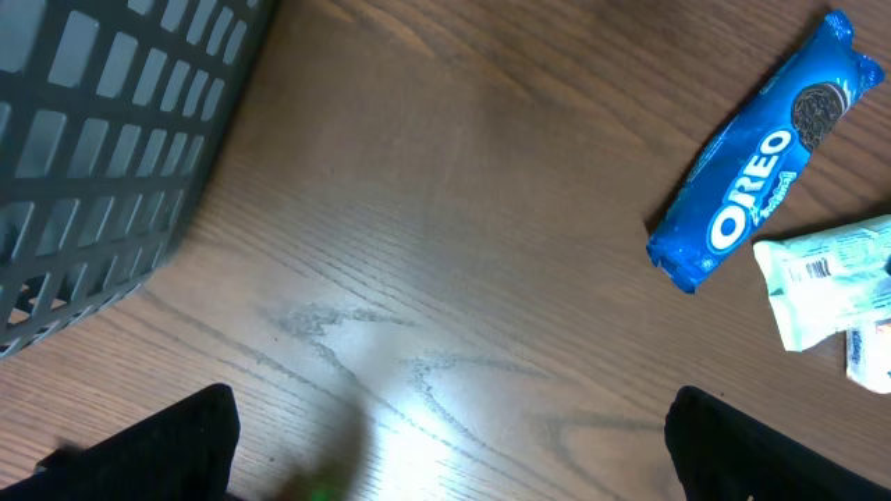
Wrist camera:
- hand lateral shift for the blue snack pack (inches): right: 7.7
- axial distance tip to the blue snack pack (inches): 8.5
